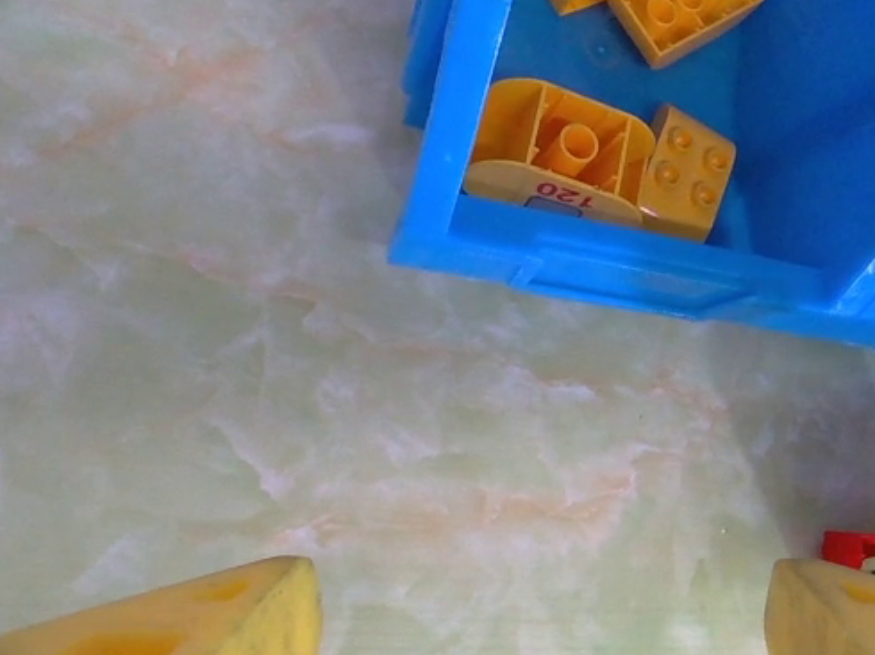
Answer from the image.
Along the line the hand is pointing, how far ahead of the fingertips does the yellow lego at pixel [683, 4] lie, in cm? Round it. Leave out the unit.
24
how far forward must the claw go to be level with the orange lego at pixel [690, 168]
I need it in cm. Round it. Leave out the unit.
19
Could you tell me how far to the left or right the orange lego at pixel [690, 168] is from the fingers, in cm? Round it. Leave out the unit. Count left as positive.
-5
Q: in the gripper frame, how should the end effector translate to align with the yellow lego at pixel [683, 4], in cm? Round it. Leave out the unit. Positive means left and up.
(-5, 5)
